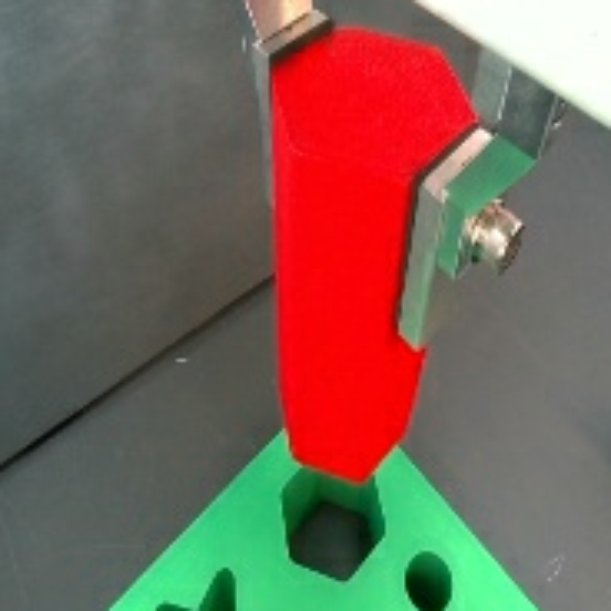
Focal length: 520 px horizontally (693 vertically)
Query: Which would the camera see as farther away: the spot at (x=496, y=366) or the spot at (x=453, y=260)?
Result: My answer is the spot at (x=496, y=366).
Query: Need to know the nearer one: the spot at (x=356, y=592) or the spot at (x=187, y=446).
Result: The spot at (x=356, y=592) sits closer.
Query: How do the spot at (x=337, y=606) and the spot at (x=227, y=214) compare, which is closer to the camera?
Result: Pretty sure it's the spot at (x=337, y=606).
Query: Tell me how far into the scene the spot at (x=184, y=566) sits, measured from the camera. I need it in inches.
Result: Looks like 9.6 inches.
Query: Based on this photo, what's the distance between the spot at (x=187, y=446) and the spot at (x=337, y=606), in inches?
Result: 5.5 inches or so.
